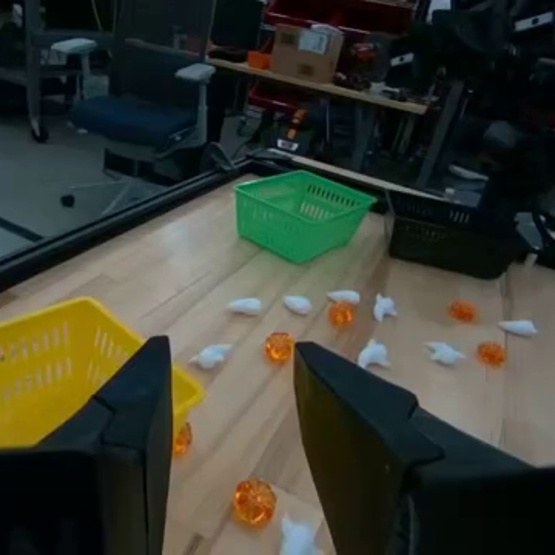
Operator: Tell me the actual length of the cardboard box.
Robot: It's about 0.33 m long.
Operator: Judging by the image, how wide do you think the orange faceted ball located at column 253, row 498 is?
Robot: Best guess: 0.02 m.
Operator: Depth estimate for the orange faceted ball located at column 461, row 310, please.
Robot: 0.50 m, roughly.
